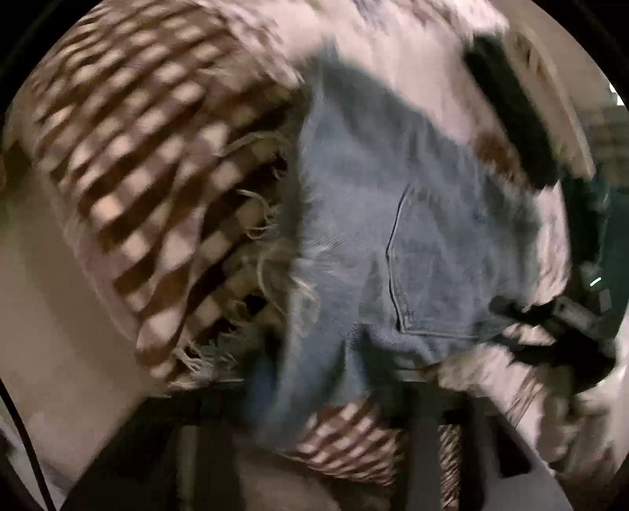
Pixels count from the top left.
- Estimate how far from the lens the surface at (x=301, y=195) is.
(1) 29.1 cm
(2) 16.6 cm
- (2) 16.6 cm
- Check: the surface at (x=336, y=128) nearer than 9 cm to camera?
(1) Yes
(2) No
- (2) No
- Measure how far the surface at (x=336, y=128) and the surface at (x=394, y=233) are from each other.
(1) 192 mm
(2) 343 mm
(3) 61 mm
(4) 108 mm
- (4) 108 mm
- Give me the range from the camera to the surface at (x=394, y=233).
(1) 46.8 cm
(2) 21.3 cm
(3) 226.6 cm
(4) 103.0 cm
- (2) 21.3 cm
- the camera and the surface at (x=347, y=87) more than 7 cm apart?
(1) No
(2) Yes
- (2) Yes
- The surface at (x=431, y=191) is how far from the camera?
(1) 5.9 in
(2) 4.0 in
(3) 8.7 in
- (3) 8.7 in
